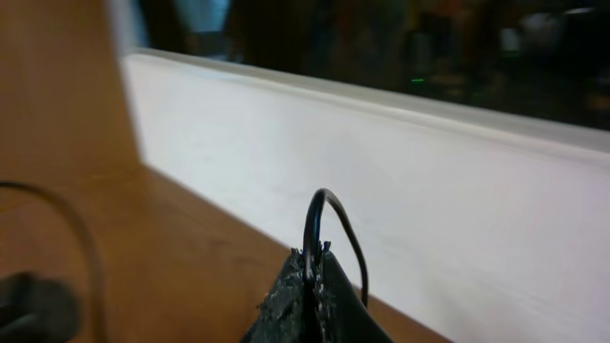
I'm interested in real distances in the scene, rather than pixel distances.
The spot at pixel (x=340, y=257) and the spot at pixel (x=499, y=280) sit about 27.5 cm from each other.
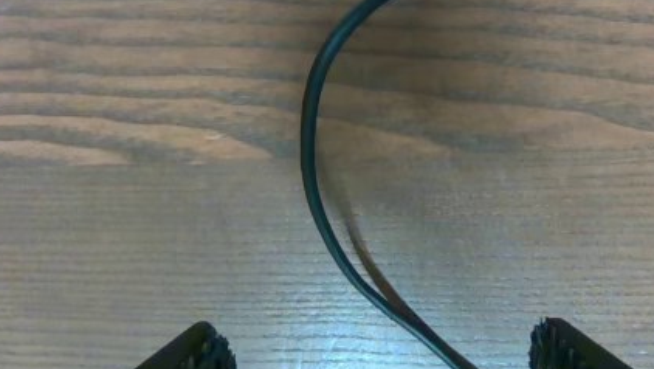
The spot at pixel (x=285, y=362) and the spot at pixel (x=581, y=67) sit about 16.9 cm from each other.
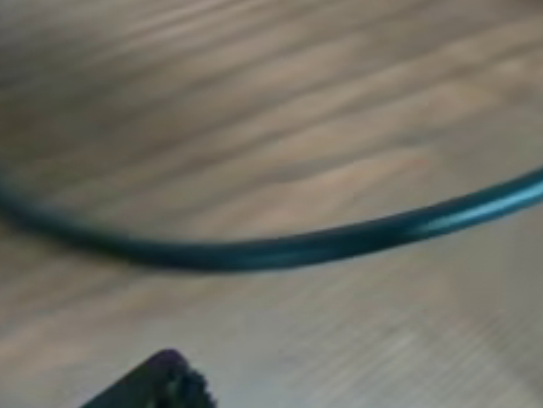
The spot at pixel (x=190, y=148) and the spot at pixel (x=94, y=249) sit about 4.5 cm from each other.
